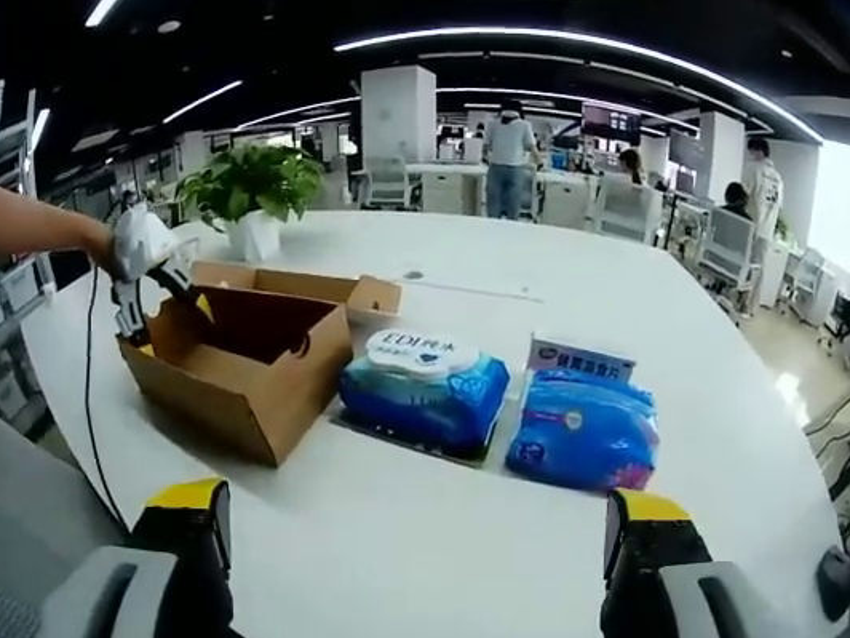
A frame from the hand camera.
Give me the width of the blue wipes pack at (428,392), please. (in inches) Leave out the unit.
5.5

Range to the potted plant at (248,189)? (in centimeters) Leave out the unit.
65.8

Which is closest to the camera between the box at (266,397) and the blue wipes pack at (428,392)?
box

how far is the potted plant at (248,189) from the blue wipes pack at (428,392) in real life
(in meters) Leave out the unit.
0.672

